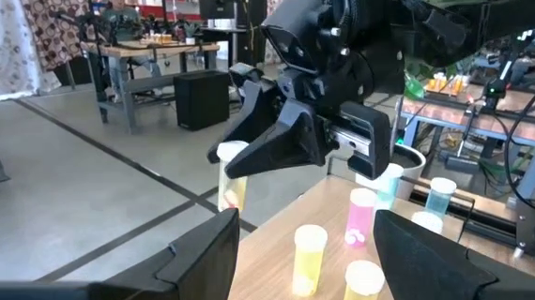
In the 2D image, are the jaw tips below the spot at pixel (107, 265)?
No.
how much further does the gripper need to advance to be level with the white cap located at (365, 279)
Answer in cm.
Around 7.8 cm to go.
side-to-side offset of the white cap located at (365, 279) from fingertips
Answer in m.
0.046 m right, roughly.
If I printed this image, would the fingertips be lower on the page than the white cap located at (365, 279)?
No.
